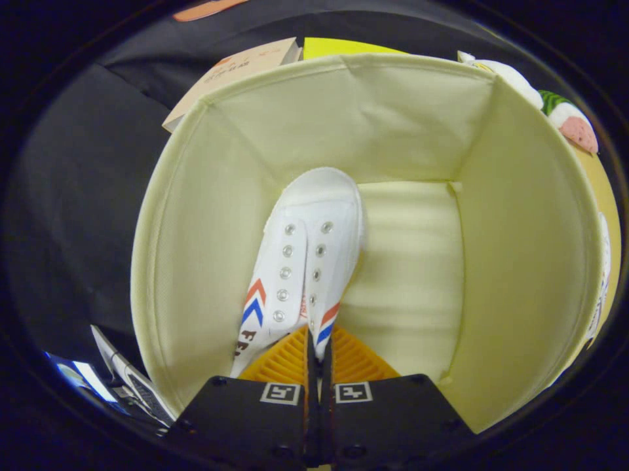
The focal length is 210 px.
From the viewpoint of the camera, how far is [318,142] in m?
0.143

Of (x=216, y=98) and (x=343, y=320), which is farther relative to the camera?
(x=343, y=320)

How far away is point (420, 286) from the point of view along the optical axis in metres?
0.162

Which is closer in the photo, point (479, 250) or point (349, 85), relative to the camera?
point (349, 85)

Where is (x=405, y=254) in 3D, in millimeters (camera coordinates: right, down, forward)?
(81, 19, 174)

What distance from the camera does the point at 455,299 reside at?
15.0 centimetres

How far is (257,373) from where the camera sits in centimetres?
7.7

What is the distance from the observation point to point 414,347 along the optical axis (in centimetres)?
14.7

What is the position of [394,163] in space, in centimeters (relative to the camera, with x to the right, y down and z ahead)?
(6.7, -7.1, 16.2)

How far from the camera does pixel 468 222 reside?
0.152 metres

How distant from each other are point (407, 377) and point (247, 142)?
0.621 feet

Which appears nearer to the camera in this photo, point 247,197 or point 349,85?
point 349,85

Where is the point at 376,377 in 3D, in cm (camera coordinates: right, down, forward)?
(2.8, 7.4, 7.2)

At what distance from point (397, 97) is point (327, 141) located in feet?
0.217

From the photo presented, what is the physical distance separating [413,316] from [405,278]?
4.1 centimetres

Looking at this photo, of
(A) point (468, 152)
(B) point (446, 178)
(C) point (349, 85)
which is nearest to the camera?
(C) point (349, 85)

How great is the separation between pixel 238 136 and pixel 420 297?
209mm

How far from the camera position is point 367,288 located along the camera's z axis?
0.567 ft

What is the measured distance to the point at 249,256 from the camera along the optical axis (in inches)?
6.23

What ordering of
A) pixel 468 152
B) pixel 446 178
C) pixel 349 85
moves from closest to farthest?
pixel 349 85 < pixel 468 152 < pixel 446 178

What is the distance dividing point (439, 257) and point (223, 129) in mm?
210

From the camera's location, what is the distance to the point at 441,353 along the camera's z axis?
5.42 inches

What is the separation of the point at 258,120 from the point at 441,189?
7.09 inches
